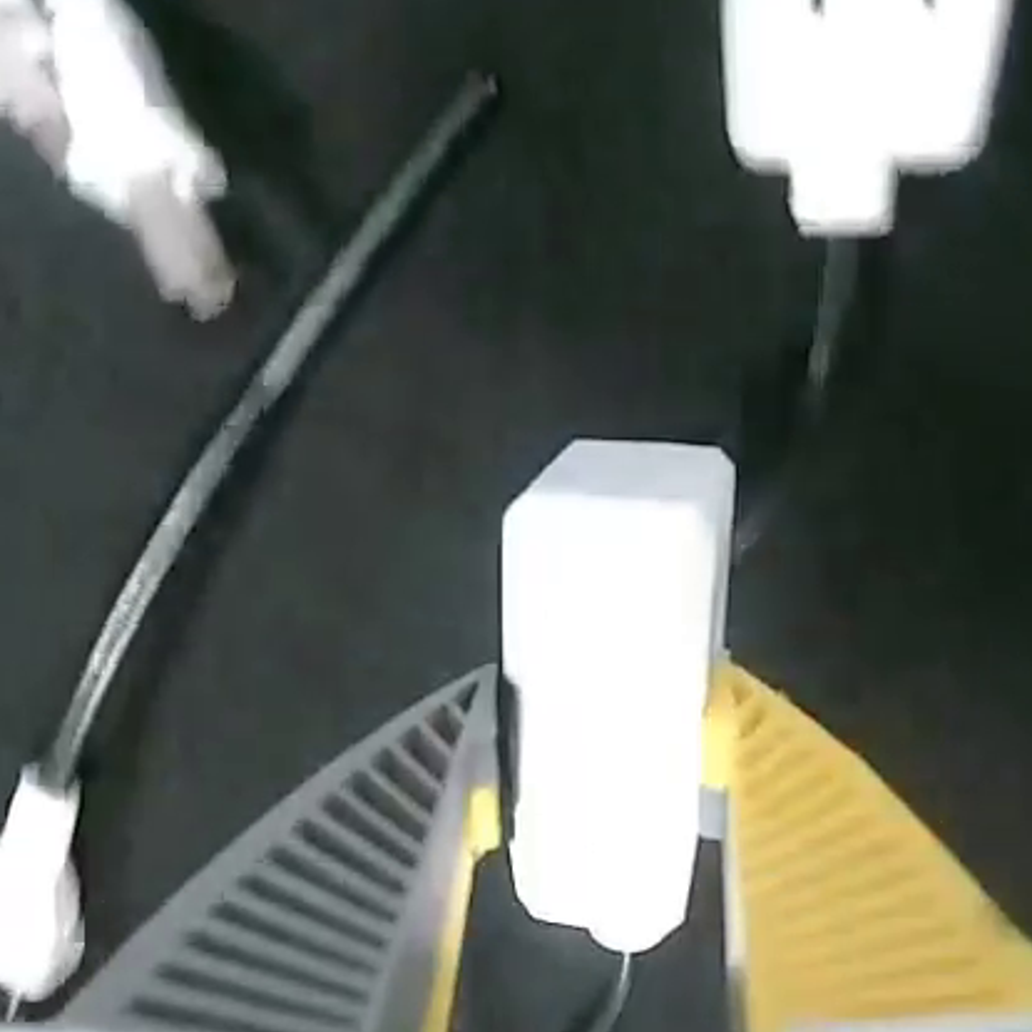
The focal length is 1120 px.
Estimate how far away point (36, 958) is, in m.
0.231
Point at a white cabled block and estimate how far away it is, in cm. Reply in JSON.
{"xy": [610, 670], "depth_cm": 12.8}
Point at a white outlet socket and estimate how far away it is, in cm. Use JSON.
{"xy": [869, 60], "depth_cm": 14.5}
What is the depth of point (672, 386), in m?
0.187
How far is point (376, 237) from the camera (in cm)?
19.1
